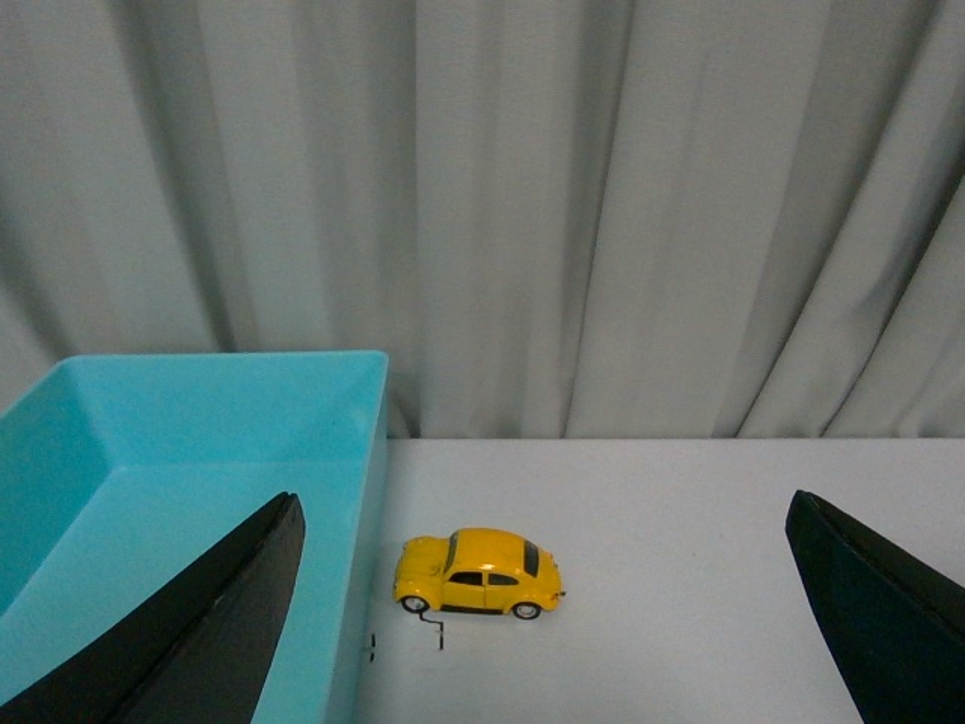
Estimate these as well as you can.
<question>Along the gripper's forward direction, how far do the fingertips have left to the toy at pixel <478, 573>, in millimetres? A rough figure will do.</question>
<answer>That'd be 175 mm.</answer>
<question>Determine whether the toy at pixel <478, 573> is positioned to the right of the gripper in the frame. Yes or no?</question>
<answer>No</answer>
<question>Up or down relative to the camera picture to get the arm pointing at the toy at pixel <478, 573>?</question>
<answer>It has to go down to point at the toy at pixel <478, 573>.</answer>
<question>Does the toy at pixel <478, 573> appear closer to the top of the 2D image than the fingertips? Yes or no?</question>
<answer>No.</answer>
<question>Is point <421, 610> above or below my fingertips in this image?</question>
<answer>In the image, point <421, 610> is below the fingertips.</answer>
